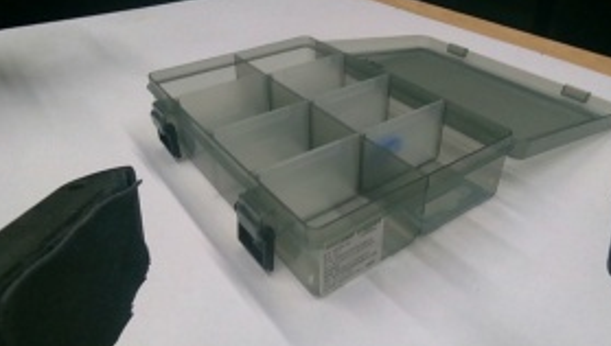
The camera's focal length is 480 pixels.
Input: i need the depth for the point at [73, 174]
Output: Around 300 mm.
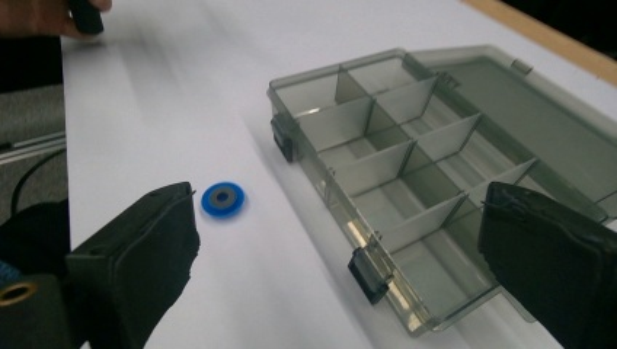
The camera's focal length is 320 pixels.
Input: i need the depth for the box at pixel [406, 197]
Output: Around 232 mm.
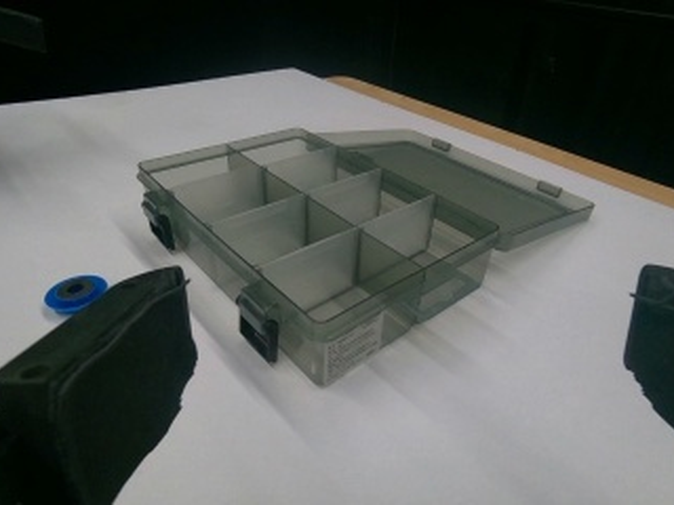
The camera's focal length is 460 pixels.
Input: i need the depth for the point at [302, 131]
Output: Around 371 mm.
